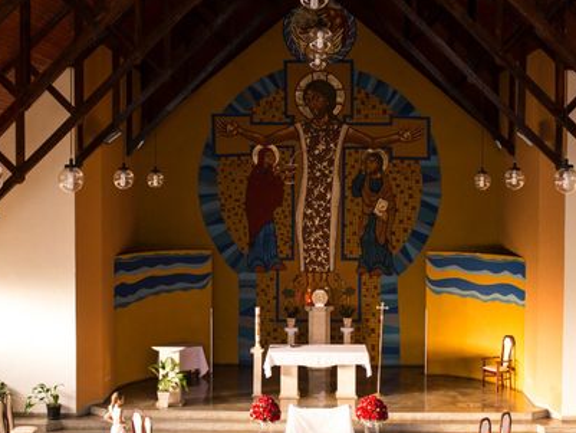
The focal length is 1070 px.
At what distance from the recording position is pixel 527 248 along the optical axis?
18.8m

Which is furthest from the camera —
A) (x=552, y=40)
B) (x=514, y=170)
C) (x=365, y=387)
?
(x=365, y=387)

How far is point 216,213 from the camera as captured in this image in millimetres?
21715

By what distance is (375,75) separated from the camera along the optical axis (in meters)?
21.4

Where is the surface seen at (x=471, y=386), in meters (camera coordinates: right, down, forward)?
(3.44, 3.17, 19.89)

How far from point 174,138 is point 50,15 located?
7251 millimetres

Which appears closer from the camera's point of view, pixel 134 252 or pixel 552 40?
pixel 552 40

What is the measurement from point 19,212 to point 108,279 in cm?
207

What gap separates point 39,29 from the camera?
14.4 metres

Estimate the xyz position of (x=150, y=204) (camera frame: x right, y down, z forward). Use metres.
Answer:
(-2.79, -0.23, 21.66)

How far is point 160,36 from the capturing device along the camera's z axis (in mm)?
14046

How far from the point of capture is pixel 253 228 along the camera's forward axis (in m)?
21.7

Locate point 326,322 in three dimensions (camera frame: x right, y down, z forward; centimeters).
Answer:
(75, 206, 2067)

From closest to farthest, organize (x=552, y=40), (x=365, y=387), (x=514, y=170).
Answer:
(x=552, y=40) < (x=514, y=170) < (x=365, y=387)

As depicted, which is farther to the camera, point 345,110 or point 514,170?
point 345,110

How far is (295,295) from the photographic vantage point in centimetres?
2173

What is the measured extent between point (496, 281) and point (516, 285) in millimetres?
611

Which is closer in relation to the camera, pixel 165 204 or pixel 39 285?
pixel 39 285

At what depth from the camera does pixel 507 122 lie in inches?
799

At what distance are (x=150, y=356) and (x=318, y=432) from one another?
5.67m

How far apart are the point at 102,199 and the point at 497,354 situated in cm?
808

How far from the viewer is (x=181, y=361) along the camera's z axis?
64.7 feet

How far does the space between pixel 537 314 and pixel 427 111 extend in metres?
5.26
